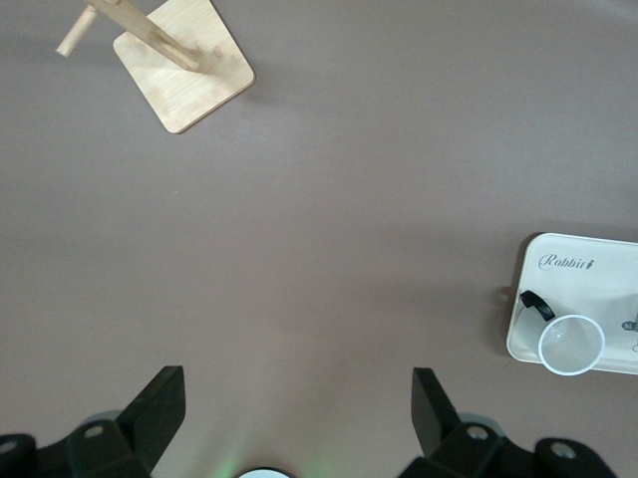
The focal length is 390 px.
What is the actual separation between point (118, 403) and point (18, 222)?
0.357m

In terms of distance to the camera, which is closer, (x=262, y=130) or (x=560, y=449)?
(x=560, y=449)

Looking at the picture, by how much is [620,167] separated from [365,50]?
0.436m

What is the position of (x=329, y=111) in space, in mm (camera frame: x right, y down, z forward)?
(11, -204, 594)

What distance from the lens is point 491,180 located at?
0.606 metres

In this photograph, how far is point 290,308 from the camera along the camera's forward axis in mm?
651

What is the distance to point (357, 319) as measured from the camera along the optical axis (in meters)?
0.651

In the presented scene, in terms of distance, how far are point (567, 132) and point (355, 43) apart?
0.353 metres

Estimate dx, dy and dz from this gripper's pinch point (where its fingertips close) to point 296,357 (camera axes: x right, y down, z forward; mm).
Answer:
(-34, 134, 502)

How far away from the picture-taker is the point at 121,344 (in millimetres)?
671

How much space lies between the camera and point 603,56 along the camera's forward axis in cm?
56.9

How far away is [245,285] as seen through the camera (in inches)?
25.44

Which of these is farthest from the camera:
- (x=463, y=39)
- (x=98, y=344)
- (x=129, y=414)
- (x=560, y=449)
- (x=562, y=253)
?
(x=98, y=344)

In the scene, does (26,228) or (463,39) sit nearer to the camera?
(463,39)

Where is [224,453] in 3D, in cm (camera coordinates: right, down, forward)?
(-17.9, 38.7, 70.4)

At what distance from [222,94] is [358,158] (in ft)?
0.753

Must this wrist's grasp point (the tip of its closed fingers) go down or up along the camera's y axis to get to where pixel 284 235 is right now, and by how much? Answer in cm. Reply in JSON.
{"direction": "up", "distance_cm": 7.5}

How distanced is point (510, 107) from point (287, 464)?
28.28 inches

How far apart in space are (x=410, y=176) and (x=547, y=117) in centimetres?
22.6

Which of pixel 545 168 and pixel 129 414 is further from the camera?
pixel 545 168

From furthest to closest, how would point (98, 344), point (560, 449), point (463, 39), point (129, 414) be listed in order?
point (98, 344) > point (463, 39) > point (129, 414) > point (560, 449)

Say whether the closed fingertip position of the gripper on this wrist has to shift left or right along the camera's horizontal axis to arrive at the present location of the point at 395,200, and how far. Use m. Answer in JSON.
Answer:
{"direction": "right", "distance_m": 0.127}

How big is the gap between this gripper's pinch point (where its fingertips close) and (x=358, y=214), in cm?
47.4

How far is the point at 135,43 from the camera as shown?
22.67 inches

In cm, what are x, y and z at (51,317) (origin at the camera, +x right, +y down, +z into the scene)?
(-47.1, 12.9, 66.6)

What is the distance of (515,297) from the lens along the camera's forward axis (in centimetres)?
63.0

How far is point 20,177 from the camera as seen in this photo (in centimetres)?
62.5
